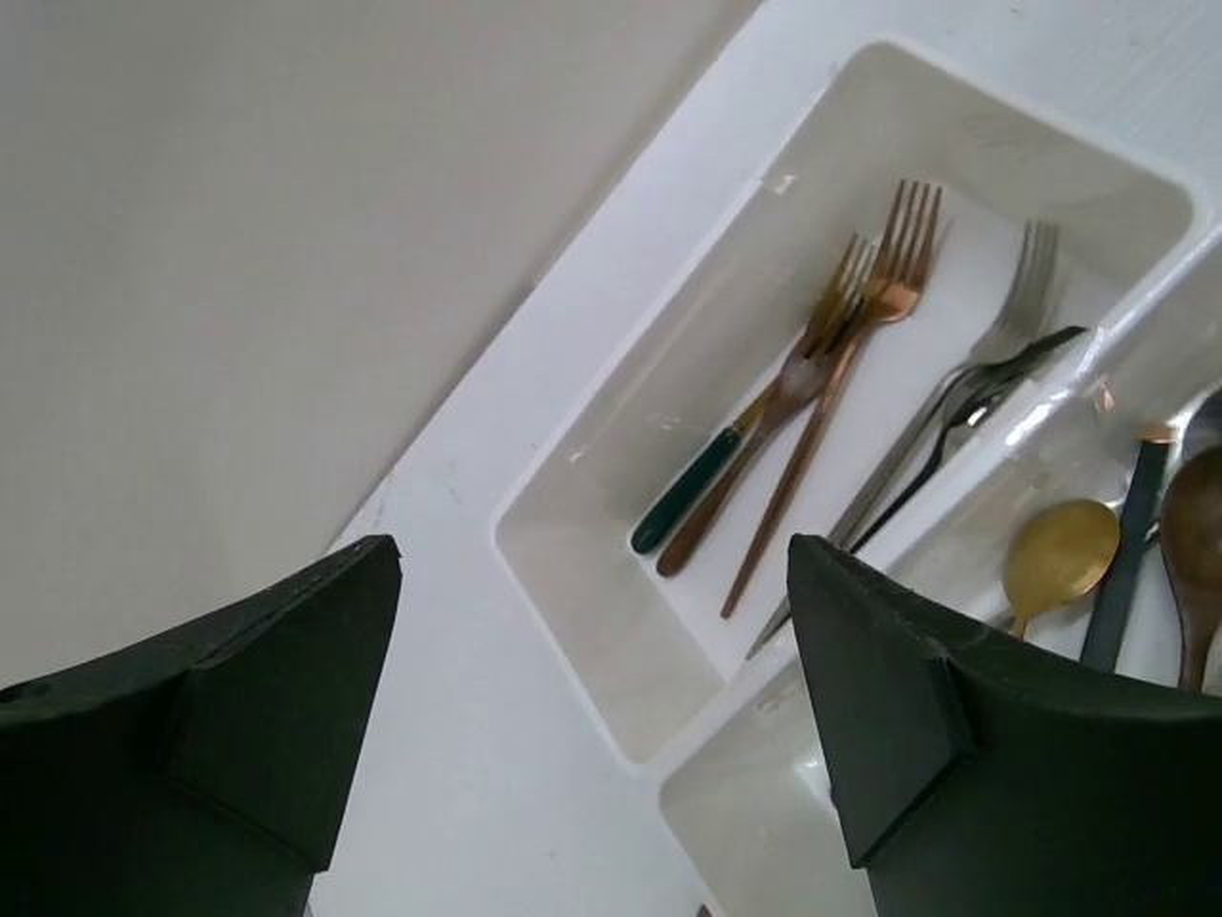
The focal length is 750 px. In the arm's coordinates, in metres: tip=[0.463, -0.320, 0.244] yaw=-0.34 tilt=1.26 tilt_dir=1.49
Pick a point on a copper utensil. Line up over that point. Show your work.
Copper utensil: at (799, 381)
Going straight down, the gripper lands at: (924, 616)
Offset right in the image ≈ -0.043 m
Offset up in the image ≈ 0.114 m
Image right, in the arm's axes = (cos(yaw), sin(yaw)) = (cos(-0.34), sin(-0.34)) = (0.943, -0.333)
Image up, in the arm's axes = (-sin(yaw), cos(yaw)) = (0.333, 0.943)
Move = offset right * image right + offset up * image up = -0.043 * (0.943, -0.333) + 0.114 * (0.333, 0.943) = (-0.003, 0.122) m
New position = tip + move = (0.463, -0.320) + (-0.003, 0.122) = (0.460, -0.198) m
Length of the move = sqrt((-0.003)^2 + 0.122^2) = 0.122 m
Lined up before the move (within 0.02 m)? 0.122 >= 0.02, so no
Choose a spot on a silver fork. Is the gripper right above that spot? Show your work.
Silver fork: at (1020, 319)
Going straight down, the gripper lands at: (924, 616)
Offset right in the image ≈ 0.056 m
Offset up in the image ≈ 0.113 m
Image right, in the arm's axes = (cos(yaw), sin(yaw)) = (cos(-0.34), sin(-0.34)) = (0.943, -0.333)
Image up, in the arm's axes = (-sin(yaw), cos(yaw)) = (0.333, 0.943)
Move = offset right * image right + offset up * image up = 0.056 * (0.943, -0.333) + 0.113 * (0.333, 0.943) = (0.090, 0.088) m
New position = tip + move = (0.463, -0.320) + (0.090, 0.088) = (0.553, -0.232) m
Length of the move = sqrt(0.090^2 + 0.088^2) = 0.126 m
Lined up (within 0.02 m)? 0.126 >= 0.02, so no
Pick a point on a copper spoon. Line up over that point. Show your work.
Copper spoon: at (1190, 526)
Going straight down, the gripper lands at: (924, 616)
Offset right in the image ≈ 0.096 m
Offset up in the image ≈ 0.021 m
Image right, in the arm's axes = (cos(yaw), sin(yaw)) = (cos(-0.34), sin(-0.34)) = (0.943, -0.333)
Image up, in the arm's axes = (-sin(yaw), cos(yaw)) = (0.333, 0.943)
Move = offset right * image right + offset up * image up = 0.096 * (0.943, -0.333) + 0.021 * (0.333, 0.943) = (0.098, -0.012) m
New position = tip + move = (0.463, -0.320) + (0.098, -0.012) = (0.561, -0.332) m
Length of the move = sqrt(0.098^2 + (-0.012)^2) = 0.099 m
Lined up before the move (within 0.02 m)? 0.099 >= 0.02, so no
